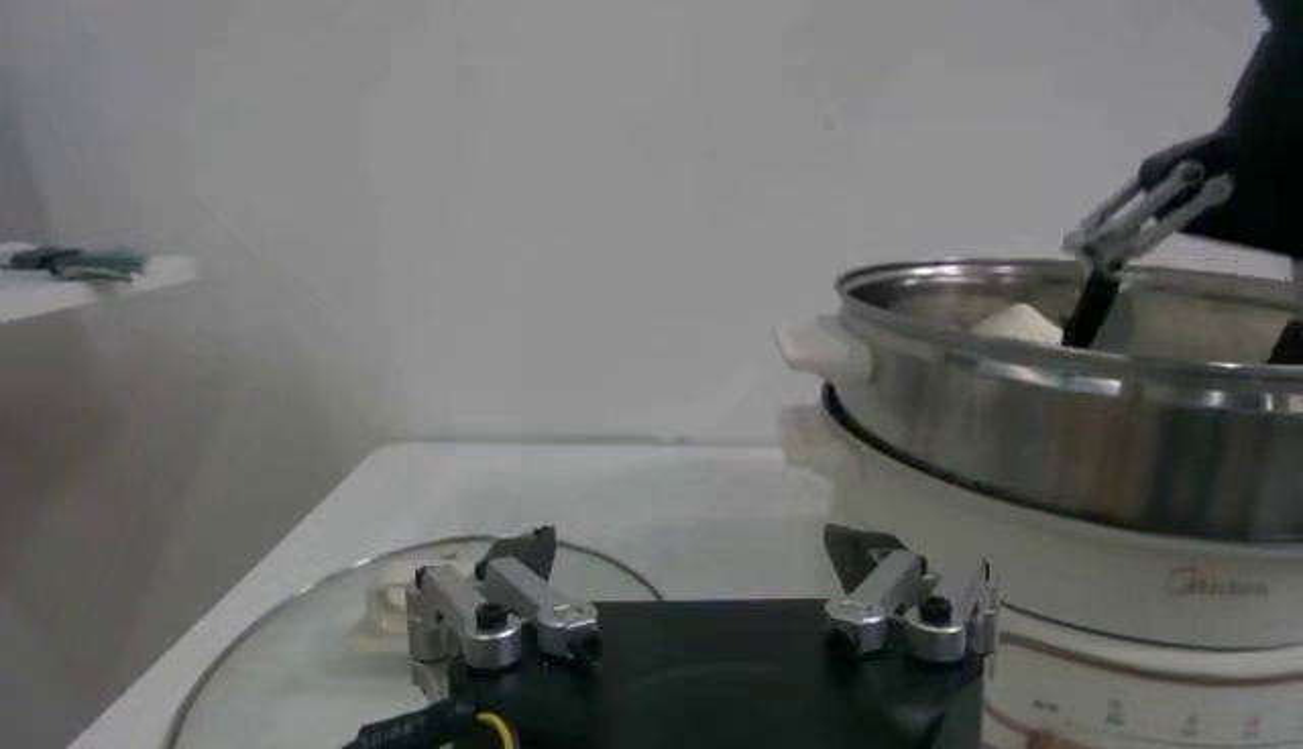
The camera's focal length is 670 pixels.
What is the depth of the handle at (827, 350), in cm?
34.8
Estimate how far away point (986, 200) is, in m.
0.644
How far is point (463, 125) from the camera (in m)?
0.634
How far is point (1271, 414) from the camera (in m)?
0.245
